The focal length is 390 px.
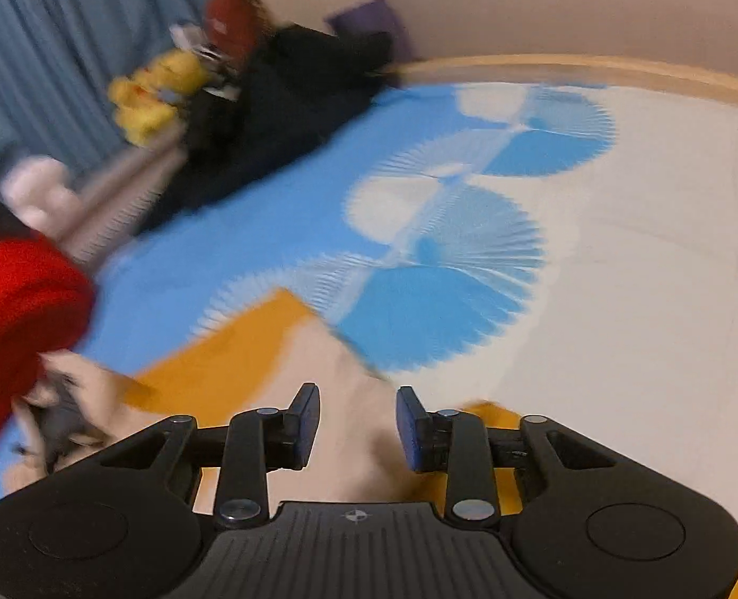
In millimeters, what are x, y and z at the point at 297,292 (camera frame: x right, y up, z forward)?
(-79, 8, 437)

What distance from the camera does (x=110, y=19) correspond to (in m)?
1.177

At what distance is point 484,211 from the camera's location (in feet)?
1.342

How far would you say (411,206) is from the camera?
0.467 metres

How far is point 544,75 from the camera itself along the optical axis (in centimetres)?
57.6

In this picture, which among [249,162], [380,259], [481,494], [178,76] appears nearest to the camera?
[481,494]

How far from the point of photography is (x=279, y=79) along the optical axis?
720 millimetres

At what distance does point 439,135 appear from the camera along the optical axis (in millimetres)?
575

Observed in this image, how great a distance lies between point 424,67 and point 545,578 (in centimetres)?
89.1

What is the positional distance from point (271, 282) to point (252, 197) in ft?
0.940

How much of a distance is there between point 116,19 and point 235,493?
2.084 metres

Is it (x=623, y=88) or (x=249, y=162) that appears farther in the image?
(x=249, y=162)

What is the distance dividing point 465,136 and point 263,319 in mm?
391

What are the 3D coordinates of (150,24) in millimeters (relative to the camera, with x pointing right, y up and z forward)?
(-1024, 1310, 1325)

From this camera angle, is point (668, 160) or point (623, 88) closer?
point (668, 160)

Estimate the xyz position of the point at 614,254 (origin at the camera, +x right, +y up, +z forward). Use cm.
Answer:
(21.9, 4.0, 30.3)

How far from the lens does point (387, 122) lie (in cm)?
68.9

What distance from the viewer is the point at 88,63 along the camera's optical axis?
1192 millimetres

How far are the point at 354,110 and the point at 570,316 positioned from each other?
65.2 cm

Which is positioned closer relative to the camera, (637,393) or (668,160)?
(637,393)

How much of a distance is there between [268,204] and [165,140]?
66.2cm

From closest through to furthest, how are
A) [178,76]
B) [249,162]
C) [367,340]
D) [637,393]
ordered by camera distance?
1. [637,393]
2. [367,340]
3. [249,162]
4. [178,76]

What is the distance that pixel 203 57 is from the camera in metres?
1.099
